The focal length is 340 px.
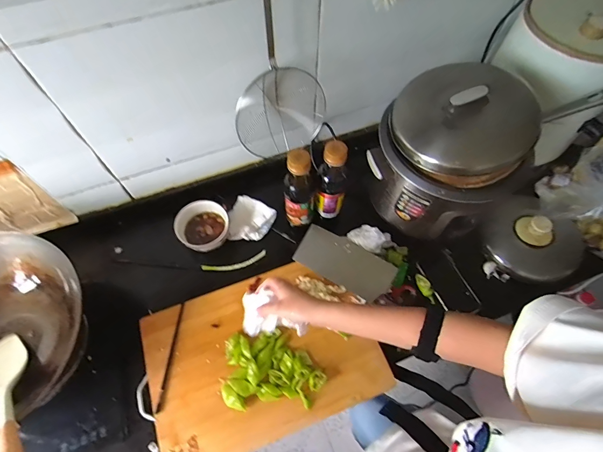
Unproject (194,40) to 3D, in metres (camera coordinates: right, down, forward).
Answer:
(-0.174, -0.301, 0.546)

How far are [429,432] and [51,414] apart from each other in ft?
2.199

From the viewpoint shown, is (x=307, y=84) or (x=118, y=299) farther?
(x=118, y=299)

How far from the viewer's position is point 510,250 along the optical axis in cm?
85.8

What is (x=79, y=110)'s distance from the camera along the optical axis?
1.853 feet

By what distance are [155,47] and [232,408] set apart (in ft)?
2.055

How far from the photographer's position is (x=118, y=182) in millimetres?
734

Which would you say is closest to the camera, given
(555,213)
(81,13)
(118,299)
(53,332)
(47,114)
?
(81,13)

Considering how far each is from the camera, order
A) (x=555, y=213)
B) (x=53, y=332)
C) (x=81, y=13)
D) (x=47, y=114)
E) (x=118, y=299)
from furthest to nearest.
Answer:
1. (x=118, y=299)
2. (x=555, y=213)
3. (x=53, y=332)
4. (x=47, y=114)
5. (x=81, y=13)

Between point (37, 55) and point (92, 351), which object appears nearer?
point (37, 55)

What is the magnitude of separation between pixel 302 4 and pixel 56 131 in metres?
0.470

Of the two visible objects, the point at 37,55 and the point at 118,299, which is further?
the point at 118,299

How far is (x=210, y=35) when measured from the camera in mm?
543

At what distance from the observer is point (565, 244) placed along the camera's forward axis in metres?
0.814

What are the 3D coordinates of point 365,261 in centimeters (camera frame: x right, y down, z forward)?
(14.0, 7.9, 73.9)

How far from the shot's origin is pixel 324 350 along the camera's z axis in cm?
66.4

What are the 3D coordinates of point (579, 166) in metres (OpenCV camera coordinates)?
(0.654, -0.140, 0.794)

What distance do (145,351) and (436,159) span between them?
2.123 ft

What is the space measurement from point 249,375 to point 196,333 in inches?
5.66

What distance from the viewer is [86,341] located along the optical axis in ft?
2.210

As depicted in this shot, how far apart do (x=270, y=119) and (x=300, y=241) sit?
27.7 cm

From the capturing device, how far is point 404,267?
77.4 cm

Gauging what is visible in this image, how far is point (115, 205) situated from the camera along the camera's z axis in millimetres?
784
